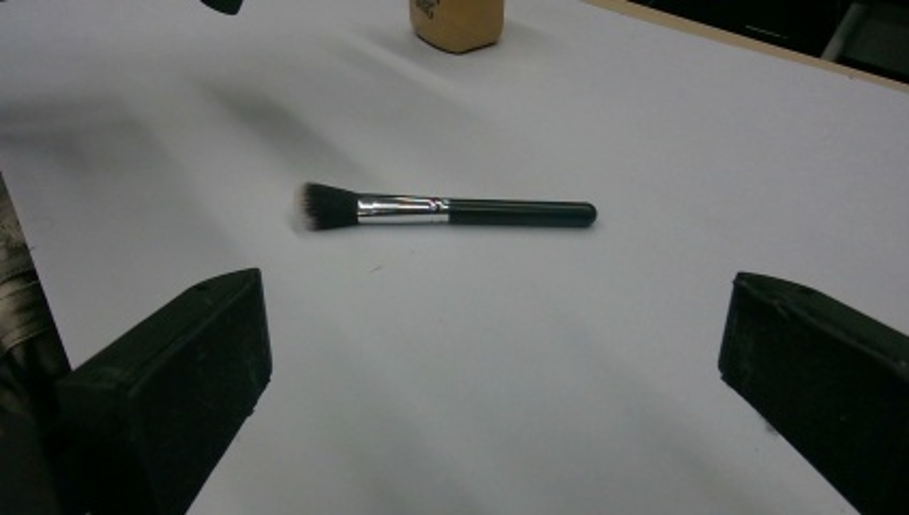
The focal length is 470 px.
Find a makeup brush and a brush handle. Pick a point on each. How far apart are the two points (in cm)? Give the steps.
Makeup brush: at (335, 209), depth ≈ 23.1 cm
Brush handle: at (539, 213), depth ≈ 23.3 cm
Gap across the image ≈ 10.1 cm
Depth gap = 23.3 − 23.1 = 0.2 cm
Total distance = √(gap across the image² + depth gap²) = √(10.1² + 0.2²) = 10.1 cm
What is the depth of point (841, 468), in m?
0.067
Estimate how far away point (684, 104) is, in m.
0.329
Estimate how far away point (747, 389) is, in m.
0.083
